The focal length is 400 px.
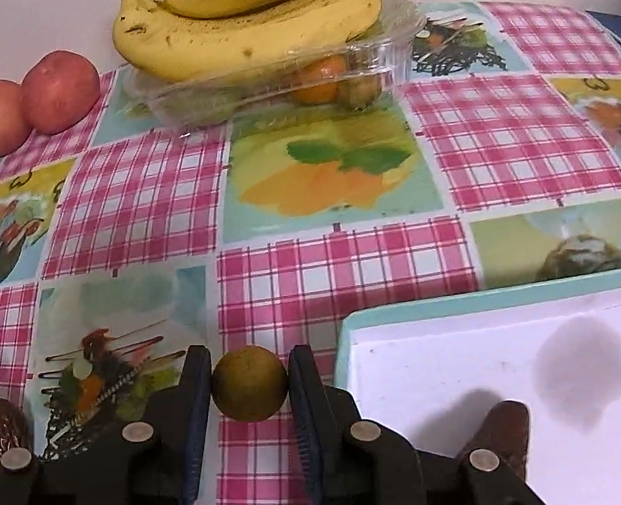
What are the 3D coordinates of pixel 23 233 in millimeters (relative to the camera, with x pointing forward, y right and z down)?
(226, -200, -14)

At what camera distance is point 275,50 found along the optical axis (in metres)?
0.192

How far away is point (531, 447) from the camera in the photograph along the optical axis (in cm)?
12.6

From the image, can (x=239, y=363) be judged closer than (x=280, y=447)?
Yes

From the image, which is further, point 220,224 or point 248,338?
point 220,224

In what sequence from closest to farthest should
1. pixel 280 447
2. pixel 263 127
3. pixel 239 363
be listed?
pixel 239 363, pixel 280 447, pixel 263 127

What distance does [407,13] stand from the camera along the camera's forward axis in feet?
0.651

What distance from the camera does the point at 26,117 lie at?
0.890 ft

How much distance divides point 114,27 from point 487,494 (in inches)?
10.43

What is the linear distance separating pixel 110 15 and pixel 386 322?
1.178 feet

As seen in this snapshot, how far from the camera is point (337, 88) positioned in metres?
0.223

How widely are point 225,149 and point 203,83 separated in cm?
4.8

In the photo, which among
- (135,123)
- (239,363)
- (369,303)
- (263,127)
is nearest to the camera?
(239,363)

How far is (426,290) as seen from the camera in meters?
0.167

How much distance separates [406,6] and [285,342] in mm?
201

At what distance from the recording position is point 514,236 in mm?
170

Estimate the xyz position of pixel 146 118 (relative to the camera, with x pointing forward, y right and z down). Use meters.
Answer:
(0.276, -0.124, -0.105)

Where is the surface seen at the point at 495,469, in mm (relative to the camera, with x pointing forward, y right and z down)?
(64, 38, 42)

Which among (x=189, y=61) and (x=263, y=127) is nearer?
(x=189, y=61)

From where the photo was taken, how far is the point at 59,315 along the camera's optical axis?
0.189m

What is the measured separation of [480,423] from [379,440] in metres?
0.087

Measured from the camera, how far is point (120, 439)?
0.066 meters

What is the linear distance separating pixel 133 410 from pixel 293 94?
0.193 meters
